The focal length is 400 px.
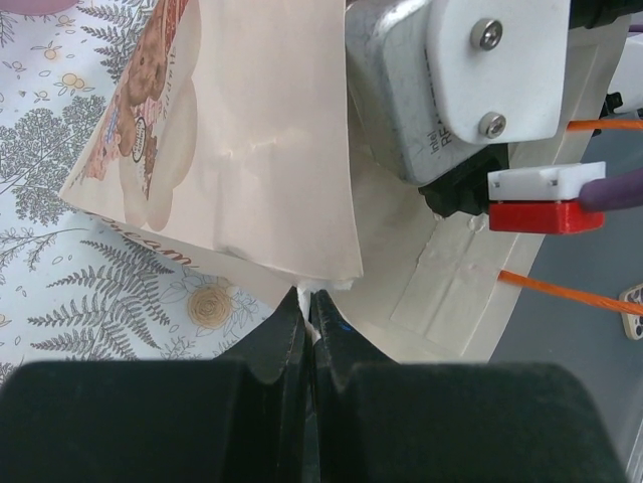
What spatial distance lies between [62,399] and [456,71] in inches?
3.07

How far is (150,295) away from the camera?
13.50 inches

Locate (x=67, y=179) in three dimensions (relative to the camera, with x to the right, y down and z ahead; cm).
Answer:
(-20.2, -5.4, 32.1)

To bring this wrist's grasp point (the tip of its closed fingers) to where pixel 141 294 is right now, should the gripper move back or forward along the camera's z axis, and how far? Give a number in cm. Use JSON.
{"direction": "forward", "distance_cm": 19.1}

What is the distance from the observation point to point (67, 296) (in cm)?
31.9

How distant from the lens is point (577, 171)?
0.277ft

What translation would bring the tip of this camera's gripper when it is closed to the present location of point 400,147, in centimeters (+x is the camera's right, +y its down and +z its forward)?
(2.1, -4.0, -6.2)

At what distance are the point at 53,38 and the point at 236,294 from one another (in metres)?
0.269

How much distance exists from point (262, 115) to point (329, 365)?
0.078 metres

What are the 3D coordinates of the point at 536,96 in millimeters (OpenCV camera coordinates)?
(48, -32, 84)

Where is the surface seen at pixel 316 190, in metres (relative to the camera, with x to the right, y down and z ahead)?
(0.001, -0.015, 0.108)

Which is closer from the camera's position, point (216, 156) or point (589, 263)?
point (216, 156)

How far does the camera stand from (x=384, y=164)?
4.02 inches

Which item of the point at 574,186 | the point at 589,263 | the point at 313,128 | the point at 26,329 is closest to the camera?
the point at 574,186

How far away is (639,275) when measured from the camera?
0.610 meters

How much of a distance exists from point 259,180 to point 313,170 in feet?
0.070

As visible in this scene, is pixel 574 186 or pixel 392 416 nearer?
pixel 392 416

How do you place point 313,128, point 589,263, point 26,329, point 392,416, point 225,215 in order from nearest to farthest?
point 392,416
point 313,128
point 225,215
point 26,329
point 589,263

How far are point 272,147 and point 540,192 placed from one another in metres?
0.071

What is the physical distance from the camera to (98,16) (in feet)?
1.131

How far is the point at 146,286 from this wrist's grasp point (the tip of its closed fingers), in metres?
0.241

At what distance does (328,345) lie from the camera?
0.087 metres

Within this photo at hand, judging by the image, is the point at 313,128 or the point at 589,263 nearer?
the point at 313,128

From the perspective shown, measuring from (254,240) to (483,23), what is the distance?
80 mm

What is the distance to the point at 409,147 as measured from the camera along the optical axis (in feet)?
0.283

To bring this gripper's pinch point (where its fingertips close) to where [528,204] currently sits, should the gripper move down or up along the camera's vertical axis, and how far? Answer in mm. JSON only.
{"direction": "up", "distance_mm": 27}

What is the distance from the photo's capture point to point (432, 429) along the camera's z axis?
0.030m
